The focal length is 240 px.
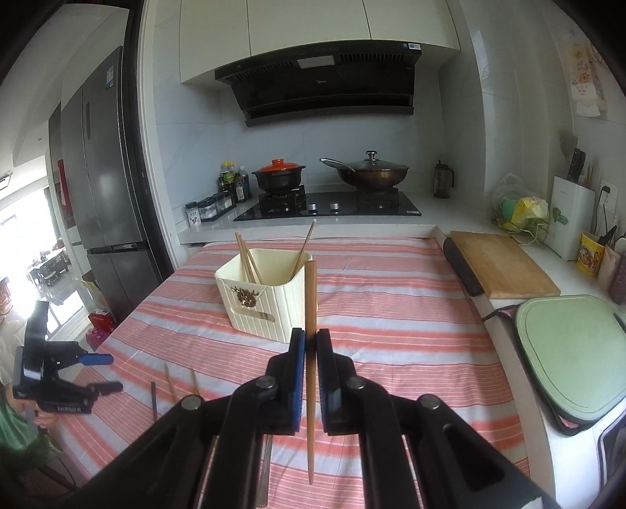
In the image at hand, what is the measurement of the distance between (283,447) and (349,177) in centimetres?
93.1

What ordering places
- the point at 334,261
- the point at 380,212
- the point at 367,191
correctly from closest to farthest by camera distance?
the point at 334,261
the point at 380,212
the point at 367,191

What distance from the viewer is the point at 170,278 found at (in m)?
0.697

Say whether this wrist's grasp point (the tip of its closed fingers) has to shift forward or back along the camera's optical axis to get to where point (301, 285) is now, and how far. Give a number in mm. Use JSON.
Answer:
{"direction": "forward", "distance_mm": 274}

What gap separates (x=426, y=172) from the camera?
3.711ft

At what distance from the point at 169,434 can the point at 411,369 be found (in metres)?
0.369

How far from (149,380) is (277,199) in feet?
2.959

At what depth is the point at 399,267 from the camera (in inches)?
24.14

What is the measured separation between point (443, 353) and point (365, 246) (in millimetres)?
459

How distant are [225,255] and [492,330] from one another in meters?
0.797

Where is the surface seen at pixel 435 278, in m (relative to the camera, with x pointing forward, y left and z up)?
(0.547, -0.318, -0.019)

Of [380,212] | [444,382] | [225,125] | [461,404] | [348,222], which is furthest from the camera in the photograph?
[225,125]

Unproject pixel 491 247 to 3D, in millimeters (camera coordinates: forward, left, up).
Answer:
(499, -483, 61)

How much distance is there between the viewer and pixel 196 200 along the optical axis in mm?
1060

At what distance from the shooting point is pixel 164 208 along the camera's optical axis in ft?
2.777

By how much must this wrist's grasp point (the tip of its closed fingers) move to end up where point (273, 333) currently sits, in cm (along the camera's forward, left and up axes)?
(29.4, 6.5, -7.7)

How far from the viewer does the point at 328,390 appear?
0.235 ft

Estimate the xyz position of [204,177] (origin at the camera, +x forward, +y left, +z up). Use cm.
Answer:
(110.9, 54.5, 49.0)

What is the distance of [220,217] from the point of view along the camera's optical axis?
1.072 m

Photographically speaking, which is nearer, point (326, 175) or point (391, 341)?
point (391, 341)

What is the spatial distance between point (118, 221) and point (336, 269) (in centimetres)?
109.6

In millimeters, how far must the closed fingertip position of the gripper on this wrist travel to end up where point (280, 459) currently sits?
233

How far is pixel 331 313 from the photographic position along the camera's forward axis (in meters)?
0.481

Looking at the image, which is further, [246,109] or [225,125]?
[225,125]

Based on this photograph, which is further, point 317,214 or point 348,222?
point 317,214

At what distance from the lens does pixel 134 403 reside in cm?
29.6

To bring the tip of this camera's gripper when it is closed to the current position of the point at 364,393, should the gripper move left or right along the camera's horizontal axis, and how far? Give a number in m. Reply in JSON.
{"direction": "right", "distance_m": 0.017}
